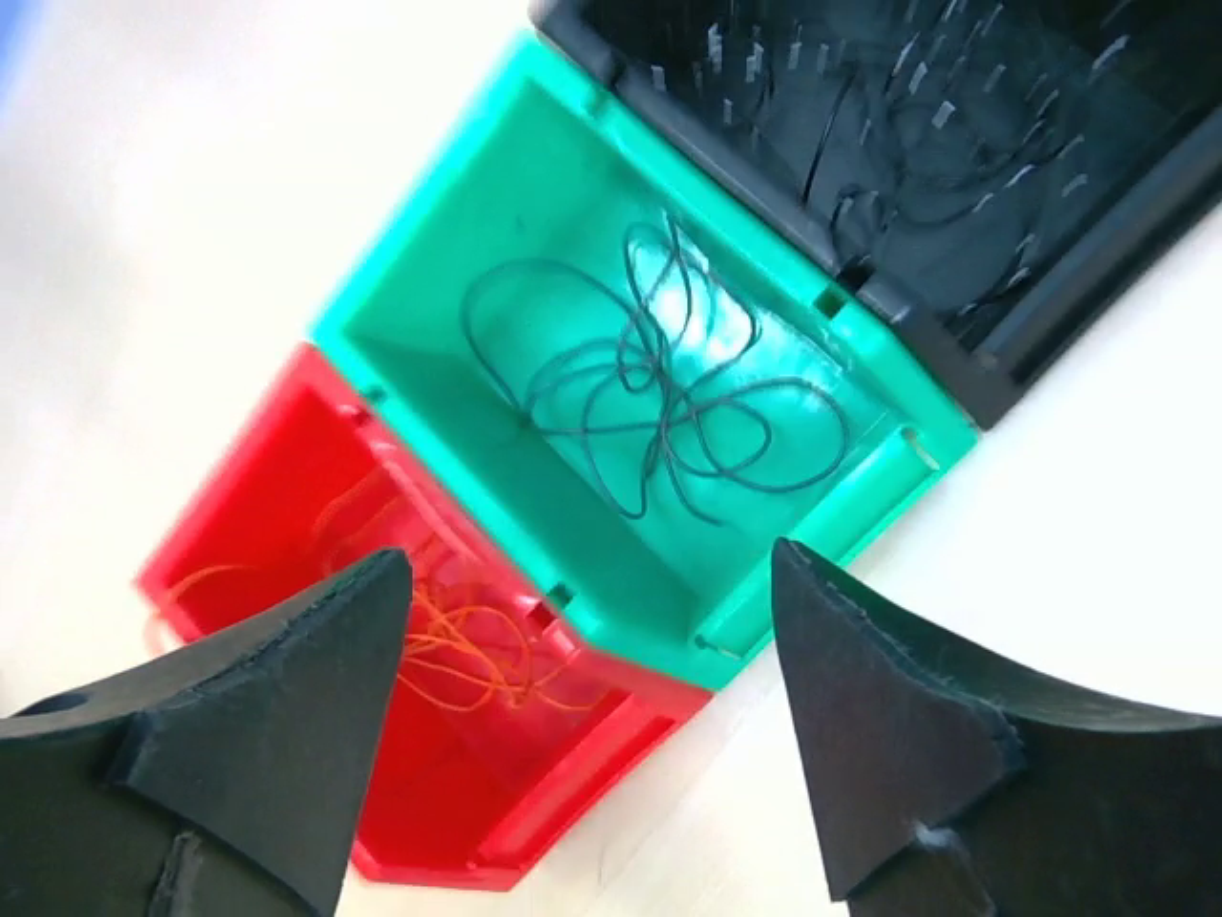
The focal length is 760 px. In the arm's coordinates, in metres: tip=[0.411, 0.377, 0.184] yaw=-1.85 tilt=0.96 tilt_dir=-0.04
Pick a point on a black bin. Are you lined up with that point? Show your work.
Black bin: at (982, 163)
Where the gripper would land if it went straight down: (723, 530)
Error right in the image ≈ 0.091 m
Error up in the image ≈ 0.123 m
Image right, in the arm's axes = (cos(yaw), sin(yaw)) = (cos(-1.85), sin(-1.85)) = (-0.276, -0.961)
Image up, in the arm's axes = (-sin(yaw), cos(yaw)) = (0.961, -0.276)
Move = error right × image right + error up × image up = 0.091 × (-0.276, -0.961) + 0.123 × (0.961, -0.276) = (0.093, -0.121) m
New position = tip + move = (0.411, 0.377) + (0.093, -0.121) = (0.504, 0.256) m
Length of the move = √(0.093² + (-0.121)²) = 0.153 m
Lined up (within 0.02 m)? 0.153 ≥ 0.02, so no
